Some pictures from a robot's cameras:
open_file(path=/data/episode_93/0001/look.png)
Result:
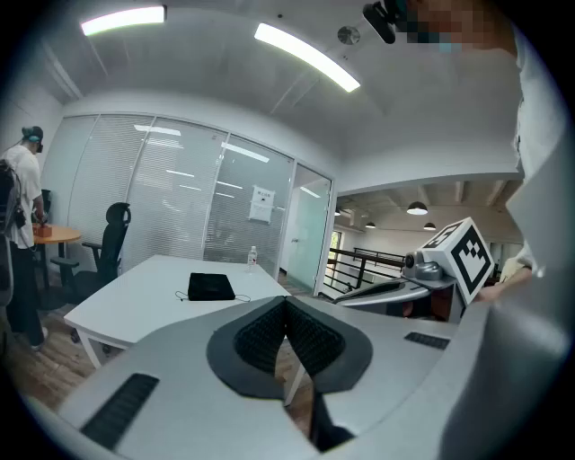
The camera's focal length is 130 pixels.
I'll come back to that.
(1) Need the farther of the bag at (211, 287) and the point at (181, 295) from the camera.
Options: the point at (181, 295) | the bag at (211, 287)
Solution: the bag at (211, 287)
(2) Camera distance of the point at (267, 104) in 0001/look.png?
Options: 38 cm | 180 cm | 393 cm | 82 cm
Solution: 180 cm
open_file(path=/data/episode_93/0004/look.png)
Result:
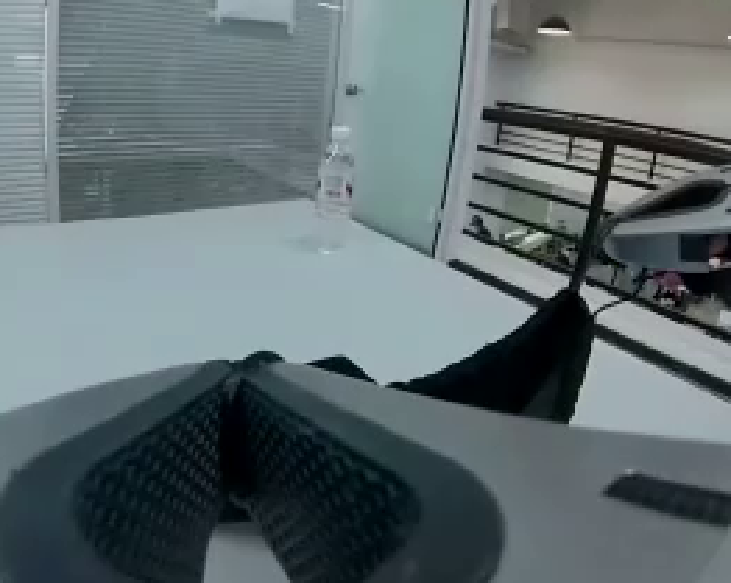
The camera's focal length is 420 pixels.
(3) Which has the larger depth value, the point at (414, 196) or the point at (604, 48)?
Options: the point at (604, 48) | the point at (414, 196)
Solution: the point at (604, 48)
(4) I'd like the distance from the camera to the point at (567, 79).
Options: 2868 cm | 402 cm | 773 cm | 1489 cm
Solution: 402 cm
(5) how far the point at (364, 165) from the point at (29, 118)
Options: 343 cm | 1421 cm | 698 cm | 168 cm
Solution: 168 cm
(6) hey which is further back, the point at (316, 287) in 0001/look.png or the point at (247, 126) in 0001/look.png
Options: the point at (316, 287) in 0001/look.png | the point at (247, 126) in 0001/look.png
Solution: the point at (316, 287) in 0001/look.png
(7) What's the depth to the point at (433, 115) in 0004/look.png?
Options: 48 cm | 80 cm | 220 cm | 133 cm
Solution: 220 cm
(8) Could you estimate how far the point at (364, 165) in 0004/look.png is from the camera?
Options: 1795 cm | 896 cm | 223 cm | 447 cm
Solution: 223 cm
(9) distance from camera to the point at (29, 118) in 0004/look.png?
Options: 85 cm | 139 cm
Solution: 85 cm
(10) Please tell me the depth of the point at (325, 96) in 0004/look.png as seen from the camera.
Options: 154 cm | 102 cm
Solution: 154 cm
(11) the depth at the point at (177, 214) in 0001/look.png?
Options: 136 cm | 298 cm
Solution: 136 cm
